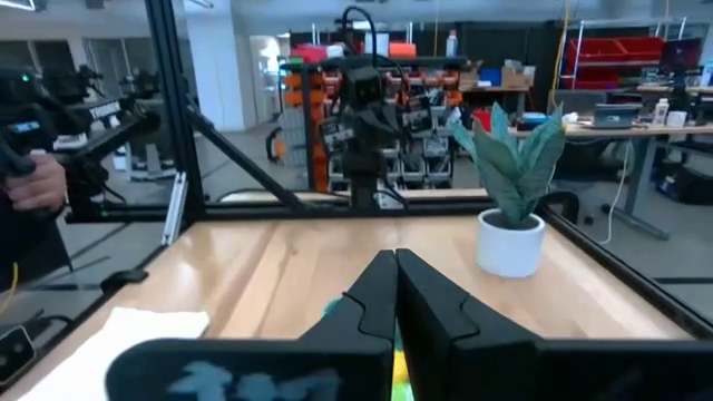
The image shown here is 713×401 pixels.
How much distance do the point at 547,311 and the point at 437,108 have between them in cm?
191.2

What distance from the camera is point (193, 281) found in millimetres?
539

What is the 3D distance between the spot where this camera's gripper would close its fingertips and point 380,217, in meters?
0.652

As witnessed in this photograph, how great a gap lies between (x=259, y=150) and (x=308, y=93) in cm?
216.5

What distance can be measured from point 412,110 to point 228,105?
17.562 ft

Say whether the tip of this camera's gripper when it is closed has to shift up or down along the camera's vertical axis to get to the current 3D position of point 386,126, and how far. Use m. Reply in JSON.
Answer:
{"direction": "up", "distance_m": 0.127}

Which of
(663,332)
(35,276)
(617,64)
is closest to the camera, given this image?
(663,332)

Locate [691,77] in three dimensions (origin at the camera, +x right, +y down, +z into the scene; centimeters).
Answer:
(296.9, -111.1, 318.9)

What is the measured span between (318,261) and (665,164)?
154.62 inches

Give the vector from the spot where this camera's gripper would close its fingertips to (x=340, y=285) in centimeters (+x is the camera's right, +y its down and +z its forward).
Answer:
(-3.6, 10.1, 40.7)

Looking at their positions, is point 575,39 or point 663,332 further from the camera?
point 575,39

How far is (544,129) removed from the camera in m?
0.471

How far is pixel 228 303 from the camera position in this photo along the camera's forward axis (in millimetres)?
481

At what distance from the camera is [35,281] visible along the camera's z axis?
200.6 cm

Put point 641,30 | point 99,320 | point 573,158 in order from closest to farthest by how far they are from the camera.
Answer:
point 99,320
point 573,158
point 641,30

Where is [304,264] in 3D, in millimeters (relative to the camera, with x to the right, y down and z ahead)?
(-86, 100, 579)

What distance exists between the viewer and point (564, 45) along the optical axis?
4215 mm

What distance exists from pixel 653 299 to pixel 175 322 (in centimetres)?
59.2

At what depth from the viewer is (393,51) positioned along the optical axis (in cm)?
226.4

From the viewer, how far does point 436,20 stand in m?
4.435

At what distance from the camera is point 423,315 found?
72mm

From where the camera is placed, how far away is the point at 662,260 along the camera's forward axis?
218.6 centimetres

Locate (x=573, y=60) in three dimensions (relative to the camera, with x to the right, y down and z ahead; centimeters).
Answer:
(252.8, -166.1, 420.1)

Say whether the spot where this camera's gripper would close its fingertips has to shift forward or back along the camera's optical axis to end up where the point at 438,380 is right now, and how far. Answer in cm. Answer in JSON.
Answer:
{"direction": "back", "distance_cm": 4.4}

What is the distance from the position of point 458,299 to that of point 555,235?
67.2 centimetres

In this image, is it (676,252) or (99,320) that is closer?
(99,320)

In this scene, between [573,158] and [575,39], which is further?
[575,39]
